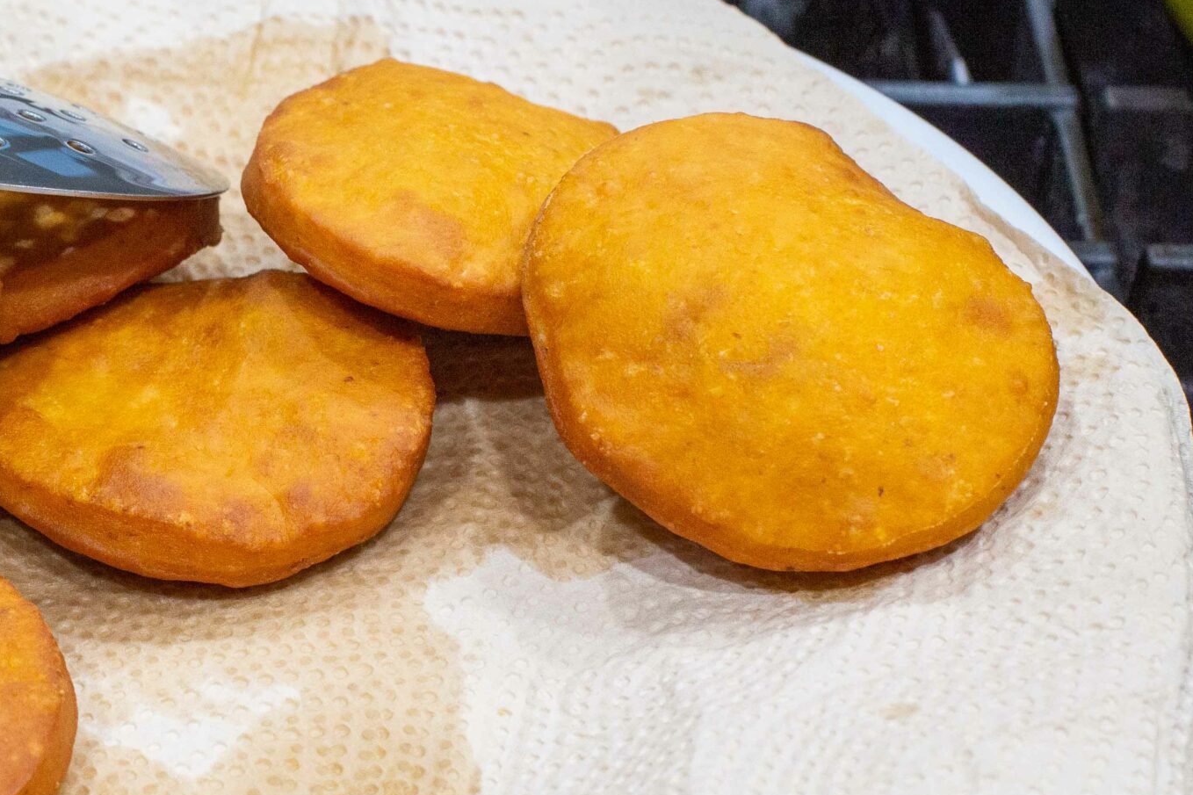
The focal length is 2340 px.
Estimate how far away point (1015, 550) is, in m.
0.349
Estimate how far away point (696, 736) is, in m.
0.336
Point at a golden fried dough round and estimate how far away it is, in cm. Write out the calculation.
Position in the image: (780, 345)
Edges: (539, 222), (1025, 467)
Size in pixels = √((1025 − 539)² + (467 − 222)²) = 544 px
Physical size ≈ 8.2 cm
Distance from the camera = focal length × physical size ÷ size in pixels = 2340 × 8.2 ÷ 544 = 35.3 cm
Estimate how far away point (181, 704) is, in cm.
36.1
